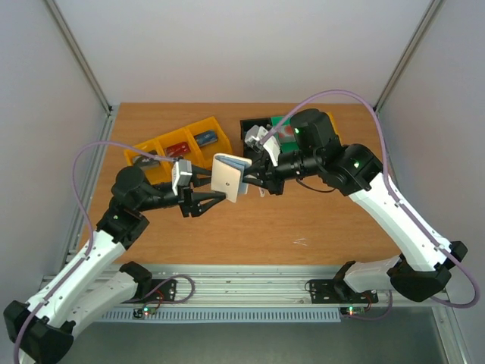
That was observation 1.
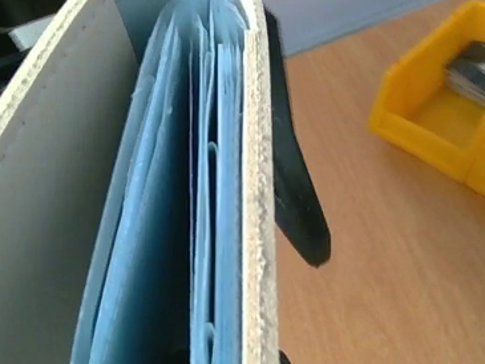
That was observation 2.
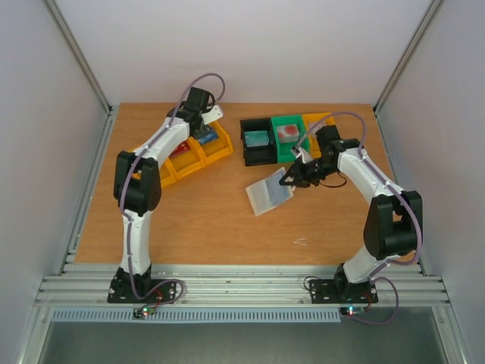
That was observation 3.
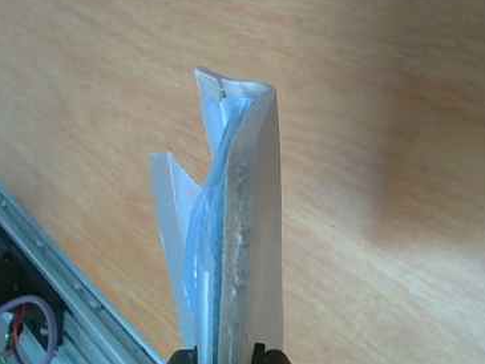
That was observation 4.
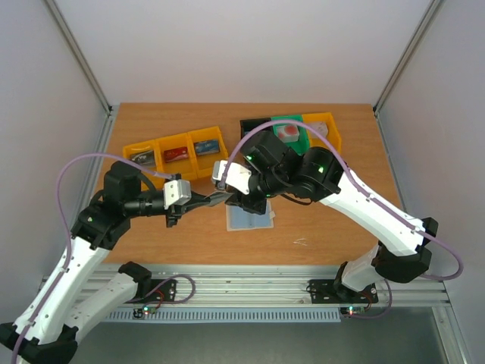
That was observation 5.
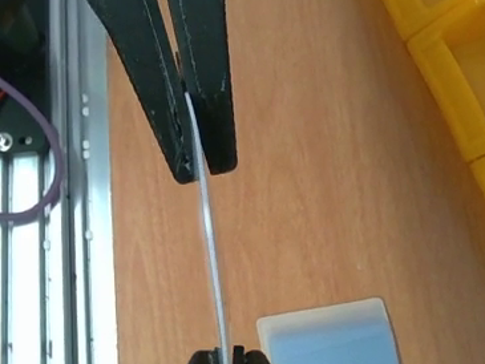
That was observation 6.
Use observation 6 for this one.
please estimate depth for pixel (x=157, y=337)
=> Approx. 40.4 cm
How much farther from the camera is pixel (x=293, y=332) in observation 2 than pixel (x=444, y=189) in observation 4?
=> 27.8 cm
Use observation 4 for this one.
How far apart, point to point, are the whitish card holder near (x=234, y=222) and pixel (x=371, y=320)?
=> Approx. 17.6 cm
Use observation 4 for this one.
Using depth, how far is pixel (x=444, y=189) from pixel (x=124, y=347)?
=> Approx. 31.5 cm
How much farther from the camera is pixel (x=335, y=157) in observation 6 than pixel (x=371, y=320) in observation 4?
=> 21.5 cm
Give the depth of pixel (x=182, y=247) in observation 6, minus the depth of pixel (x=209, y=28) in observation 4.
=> 13.2 cm
